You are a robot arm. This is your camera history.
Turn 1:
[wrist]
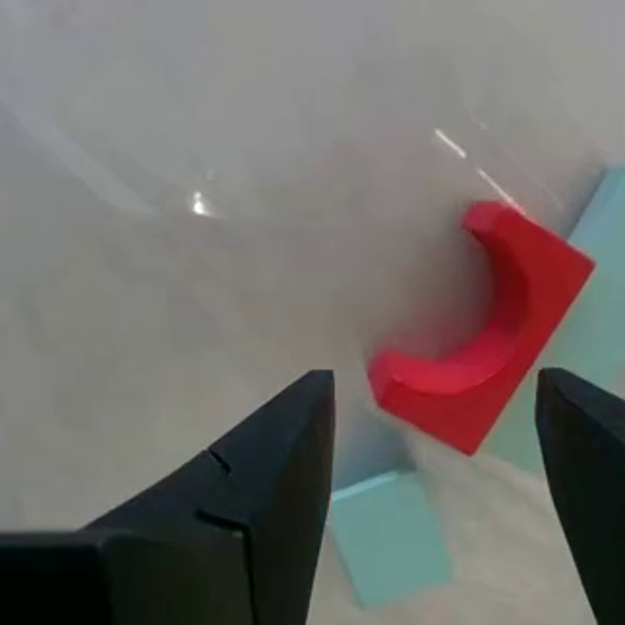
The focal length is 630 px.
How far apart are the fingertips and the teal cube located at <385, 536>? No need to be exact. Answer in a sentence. Distance from the claw tips to the teal cube located at <385, 536> is estimated at 4 in.
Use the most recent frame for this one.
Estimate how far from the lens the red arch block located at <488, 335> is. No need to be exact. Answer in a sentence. The red arch block located at <488, 335> lies at roughly 7 in from the camera.
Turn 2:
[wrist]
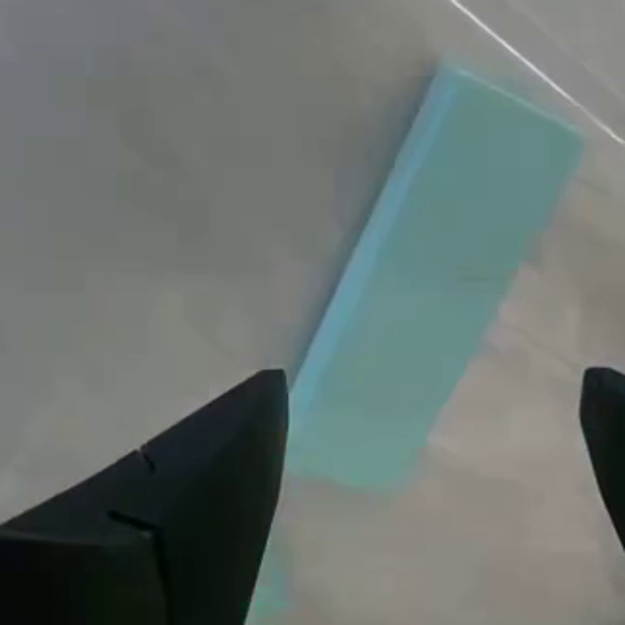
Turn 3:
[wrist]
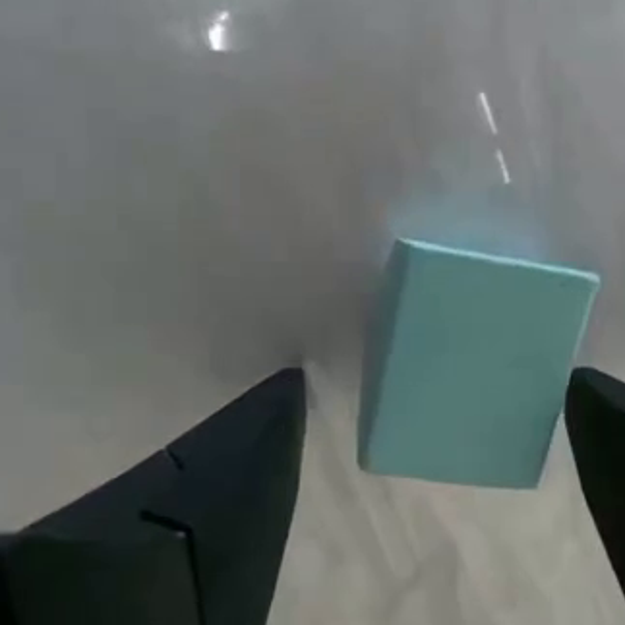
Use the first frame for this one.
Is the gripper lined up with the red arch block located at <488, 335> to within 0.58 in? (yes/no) no
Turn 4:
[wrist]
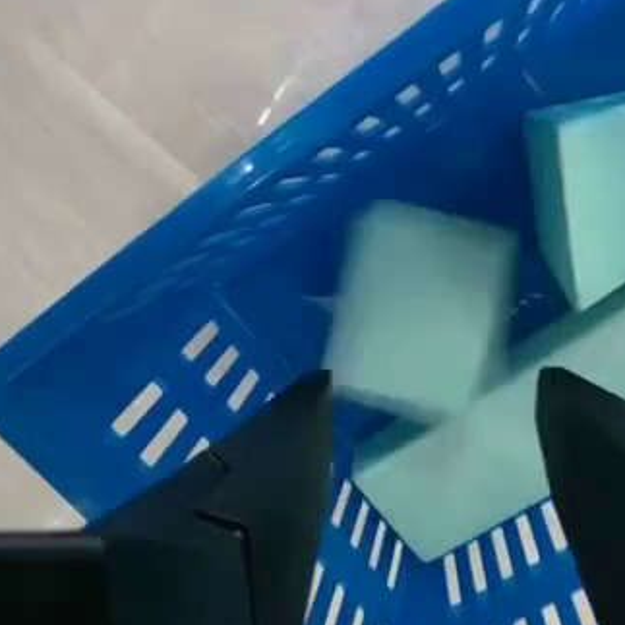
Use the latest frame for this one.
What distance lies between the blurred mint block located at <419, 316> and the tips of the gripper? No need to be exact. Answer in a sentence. Measured from the fingertips, the blurred mint block located at <419, 316> is 1 in away.
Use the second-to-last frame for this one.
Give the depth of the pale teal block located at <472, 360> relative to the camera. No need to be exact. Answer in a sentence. As far as I can tell, the pale teal block located at <472, 360> is 4 in from the camera.
